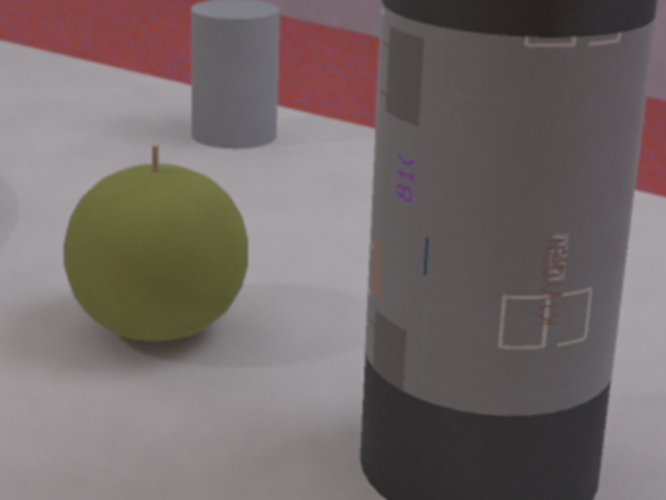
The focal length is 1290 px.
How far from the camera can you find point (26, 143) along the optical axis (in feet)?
2.29

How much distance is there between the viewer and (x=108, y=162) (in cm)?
67.3

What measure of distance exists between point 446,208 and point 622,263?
5.9cm

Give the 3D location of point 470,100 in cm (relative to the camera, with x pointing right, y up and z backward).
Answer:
(3.6, 3.9, -33.9)

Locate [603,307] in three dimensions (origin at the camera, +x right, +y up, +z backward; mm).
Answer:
(77, -16, -373)

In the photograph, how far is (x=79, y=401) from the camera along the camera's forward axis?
44.8 cm

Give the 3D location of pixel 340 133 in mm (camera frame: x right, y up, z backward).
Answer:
(5, 66, -731)

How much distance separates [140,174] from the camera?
47.2cm

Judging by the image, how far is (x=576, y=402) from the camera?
1.244 ft

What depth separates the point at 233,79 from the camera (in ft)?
2.24

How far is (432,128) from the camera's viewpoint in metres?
0.35

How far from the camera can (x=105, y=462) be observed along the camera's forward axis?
413 mm

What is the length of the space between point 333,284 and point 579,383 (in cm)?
18.3

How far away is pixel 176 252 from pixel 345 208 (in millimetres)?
182

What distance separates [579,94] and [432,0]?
4.5 cm

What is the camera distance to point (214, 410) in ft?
1.46
